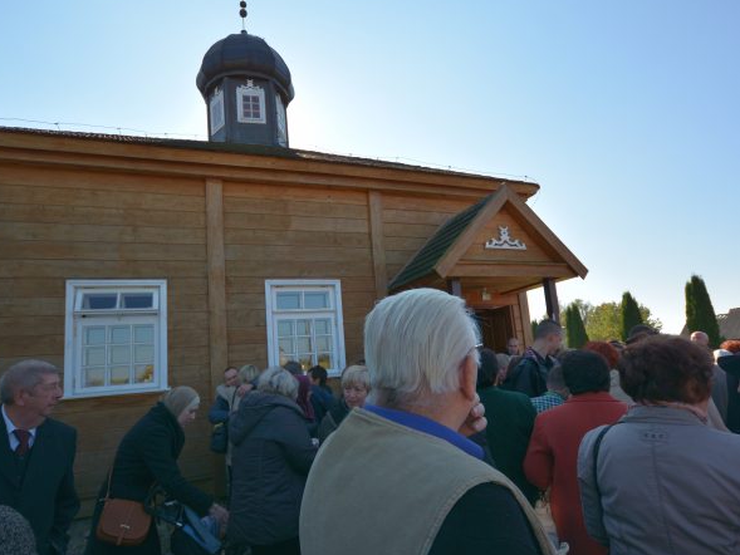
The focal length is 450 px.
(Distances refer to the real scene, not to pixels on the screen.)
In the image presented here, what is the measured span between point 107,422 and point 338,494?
6.76 meters

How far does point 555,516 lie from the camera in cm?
289

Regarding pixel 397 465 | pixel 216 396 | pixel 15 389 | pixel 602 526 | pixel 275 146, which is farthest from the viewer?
pixel 275 146

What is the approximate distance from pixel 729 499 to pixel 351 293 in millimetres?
7051

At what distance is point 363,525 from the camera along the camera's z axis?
3.34 ft

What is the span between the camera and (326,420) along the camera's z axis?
410cm

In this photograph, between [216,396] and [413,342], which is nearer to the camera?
[413,342]

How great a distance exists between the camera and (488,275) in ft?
25.6

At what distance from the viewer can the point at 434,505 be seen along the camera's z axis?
91 cm

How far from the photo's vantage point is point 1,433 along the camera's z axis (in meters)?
2.89

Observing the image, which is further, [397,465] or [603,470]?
[603,470]

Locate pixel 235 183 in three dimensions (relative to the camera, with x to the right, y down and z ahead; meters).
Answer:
(-2.43, -1.68, 8.23)

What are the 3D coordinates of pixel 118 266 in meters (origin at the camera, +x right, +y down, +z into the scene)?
(-3.98, -0.16, 7.14)

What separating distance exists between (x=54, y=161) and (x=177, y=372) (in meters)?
3.75

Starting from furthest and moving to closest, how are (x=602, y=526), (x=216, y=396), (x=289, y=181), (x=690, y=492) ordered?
(x=289, y=181)
(x=216, y=396)
(x=602, y=526)
(x=690, y=492)

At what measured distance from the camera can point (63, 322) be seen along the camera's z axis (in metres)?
6.61

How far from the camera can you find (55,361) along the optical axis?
6429mm

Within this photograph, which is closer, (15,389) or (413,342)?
(413,342)

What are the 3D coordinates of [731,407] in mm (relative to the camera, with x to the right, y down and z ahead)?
(3757, 1356, 4691)

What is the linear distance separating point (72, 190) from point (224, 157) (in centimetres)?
241

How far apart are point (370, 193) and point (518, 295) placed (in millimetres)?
3969

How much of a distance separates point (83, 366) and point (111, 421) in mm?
922

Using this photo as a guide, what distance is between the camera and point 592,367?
297cm
